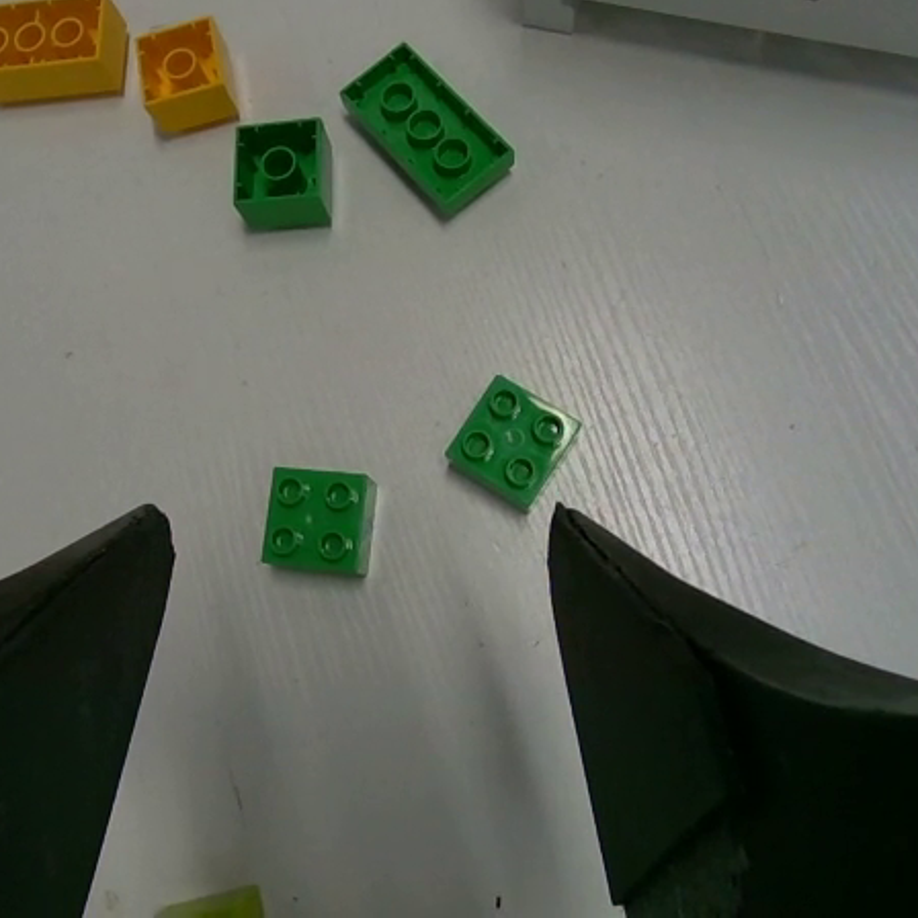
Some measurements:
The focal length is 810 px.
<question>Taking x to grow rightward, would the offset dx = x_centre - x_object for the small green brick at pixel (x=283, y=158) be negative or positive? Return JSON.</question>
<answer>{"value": "positive"}</answer>
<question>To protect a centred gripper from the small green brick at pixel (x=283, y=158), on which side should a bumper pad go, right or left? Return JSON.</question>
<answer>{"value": "left"}</answer>
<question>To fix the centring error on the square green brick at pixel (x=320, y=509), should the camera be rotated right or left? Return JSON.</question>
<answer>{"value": "left"}</answer>
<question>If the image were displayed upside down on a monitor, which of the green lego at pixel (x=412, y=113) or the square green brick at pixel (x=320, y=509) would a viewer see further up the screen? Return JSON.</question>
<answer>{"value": "the square green brick"}</answer>
